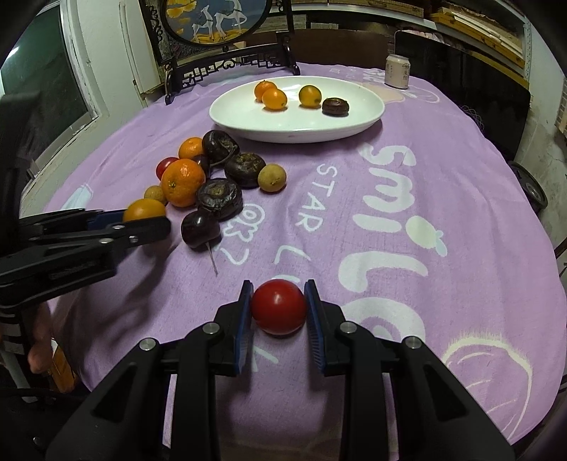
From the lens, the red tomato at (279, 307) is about 10 centimeters away.
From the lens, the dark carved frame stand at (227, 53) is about 46 centimeters away.
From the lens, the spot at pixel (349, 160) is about 22 centimeters away.
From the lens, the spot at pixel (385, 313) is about 12 centimeters away.
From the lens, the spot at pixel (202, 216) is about 16 centimeters away.
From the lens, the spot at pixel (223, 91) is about 45 centimeters away.
